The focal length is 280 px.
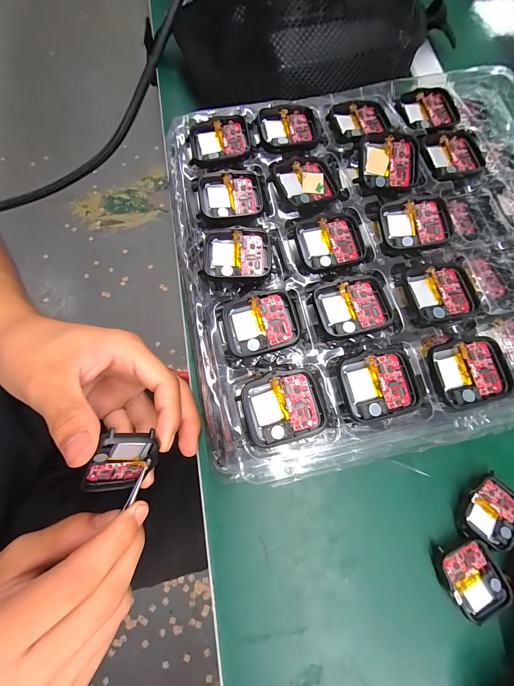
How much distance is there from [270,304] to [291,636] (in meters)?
0.221

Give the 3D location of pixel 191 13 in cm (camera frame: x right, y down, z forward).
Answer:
(-6.6, -33.0, 28.5)

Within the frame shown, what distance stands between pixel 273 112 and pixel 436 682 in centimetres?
40.9

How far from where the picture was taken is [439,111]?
0.737 feet

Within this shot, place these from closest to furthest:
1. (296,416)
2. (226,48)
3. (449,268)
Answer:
(296,416)
(449,268)
(226,48)

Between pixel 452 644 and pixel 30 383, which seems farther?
pixel 452 644

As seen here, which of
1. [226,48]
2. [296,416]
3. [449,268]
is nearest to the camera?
[296,416]

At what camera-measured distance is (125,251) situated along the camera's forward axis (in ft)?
3.411

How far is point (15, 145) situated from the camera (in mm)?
1313

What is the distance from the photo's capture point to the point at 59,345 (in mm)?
179

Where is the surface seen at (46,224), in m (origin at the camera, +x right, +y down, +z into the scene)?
(-0.759, -0.426, 1.021)

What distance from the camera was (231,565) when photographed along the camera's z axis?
0.200 meters

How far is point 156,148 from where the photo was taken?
1.127m

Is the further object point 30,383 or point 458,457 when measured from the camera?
point 458,457

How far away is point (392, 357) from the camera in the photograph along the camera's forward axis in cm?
16.7

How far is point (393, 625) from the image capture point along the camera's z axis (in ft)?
0.632

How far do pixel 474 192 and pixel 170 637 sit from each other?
1.128 meters

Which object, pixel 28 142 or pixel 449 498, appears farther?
pixel 28 142

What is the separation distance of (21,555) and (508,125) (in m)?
0.454

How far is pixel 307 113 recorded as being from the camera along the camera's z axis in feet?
0.696

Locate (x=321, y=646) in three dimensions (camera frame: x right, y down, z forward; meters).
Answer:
(0.043, 0.201, 0.188)

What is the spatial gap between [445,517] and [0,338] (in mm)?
335

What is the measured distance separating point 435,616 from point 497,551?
0.062m
